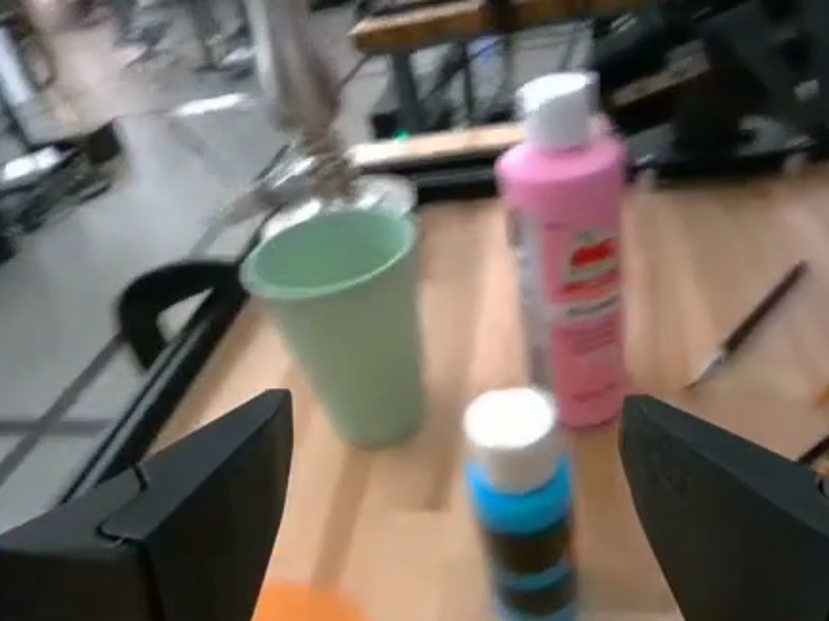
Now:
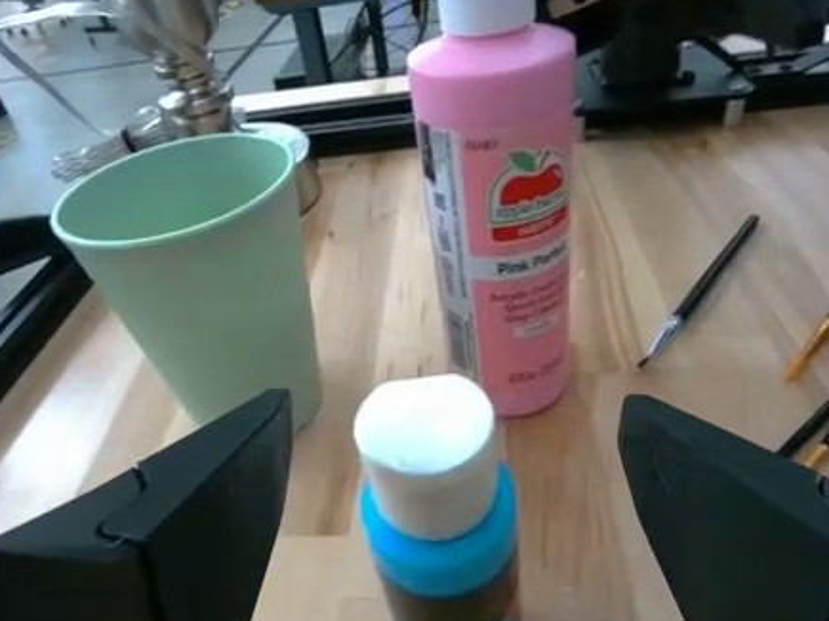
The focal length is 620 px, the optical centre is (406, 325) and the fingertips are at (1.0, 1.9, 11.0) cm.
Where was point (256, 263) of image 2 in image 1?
[389, 311]
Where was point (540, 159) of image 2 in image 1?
[598, 235]
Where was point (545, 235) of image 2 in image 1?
[603, 289]
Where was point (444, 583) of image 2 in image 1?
[520, 525]
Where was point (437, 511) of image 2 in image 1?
[516, 474]
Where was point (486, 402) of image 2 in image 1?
[551, 411]
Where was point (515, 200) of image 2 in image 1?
[580, 264]
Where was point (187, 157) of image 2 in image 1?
[334, 228]
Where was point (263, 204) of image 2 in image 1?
[398, 270]
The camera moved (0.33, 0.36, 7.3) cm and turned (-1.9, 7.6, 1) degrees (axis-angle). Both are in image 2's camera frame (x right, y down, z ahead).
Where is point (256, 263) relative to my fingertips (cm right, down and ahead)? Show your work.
Same point in image 1: (389, 311)
Lens distortion: small
Corrected for the turn = (389, 311) rotated by (1.9, -7.6, -1) degrees = (305, 291)
Disparity in x = 305 − 256 = 49 px
Pixels from centre = 305 − 406 = -101 px
Depth = (focal length × move right − pixels from centre × move ahead) / disparity = (620 × 0.33 − (-101) × 7.3) / 49 = (204.6 − (-737.3)) / 49 = 941.9 / 49 = 19.2 cm
Right of the camera = (x − centre x) × depth / focal length = (256 − 406) × 19.2 / 620 = -4.6 cm
Down from the camera = (y − centre y) × depth / focal length = (263 − 325) × 19.2 / 620 = -1.9 cm
From the fingertips = (right, down, depth) − fingertips = (-4.6, -1.9, 19.2) − (1.0, 1.9, 11.0) = (-5.6, -3.8, 8.2) cm
Between the fingers? no
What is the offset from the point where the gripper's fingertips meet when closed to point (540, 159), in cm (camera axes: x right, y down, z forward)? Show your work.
Same point in image 1: (598, 235)
Lens distortion: small
Corrected for the turn = (598, 235) rotated by (1.9, -7.6, -1) degrees = (510, 214)
Disparity in y = 214 − 159 = 55 px
Pixels from centre = 214 − 325 = -111 px
Depth = (focal length × move down − pixels from centre × move ahead) / disparity = (620 × 0.36 − (-111) × 7.3) / 55 = (223.2 − (-810.3)) / 55 = 1033.5 / 55 = 18.8 cm
Right of the camera = (x − centre x) × depth / focal length = (540 − 406) × 18.8 / 620 = 4.1 cm
Down from the camera = (y − centre y) × depth / focal length = (159 − 325) × 18.8 / 620 = -5.0 cm
From the fingertips = (right, down, depth) − fingertips = (4.1, -5.0, 18.8) − (1.0, 1.9, 11.0) = (3.1, -6.9, 7.8) cm
Between the fingers? no
